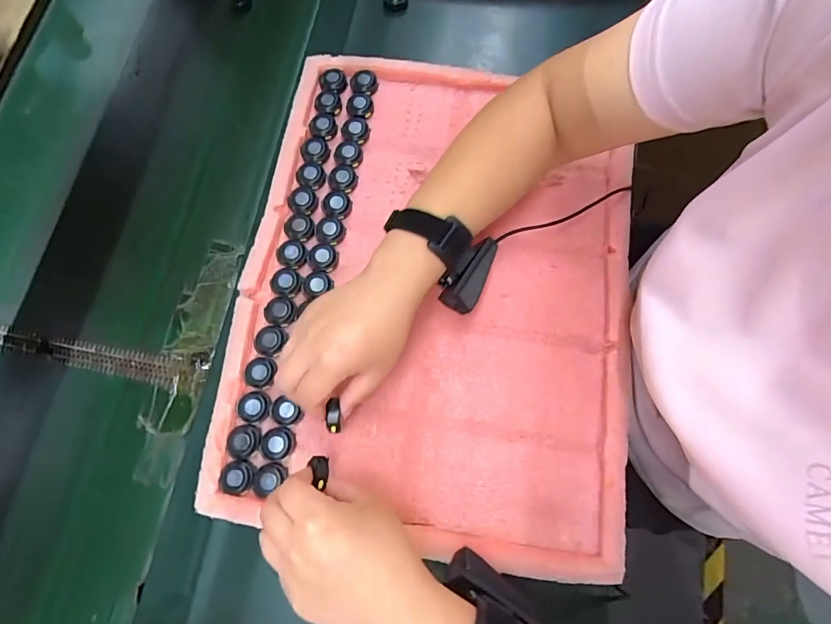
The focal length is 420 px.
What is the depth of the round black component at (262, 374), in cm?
39.2
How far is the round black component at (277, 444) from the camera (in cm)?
37.5
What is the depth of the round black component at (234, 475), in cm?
37.1
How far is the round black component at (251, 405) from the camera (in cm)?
38.4
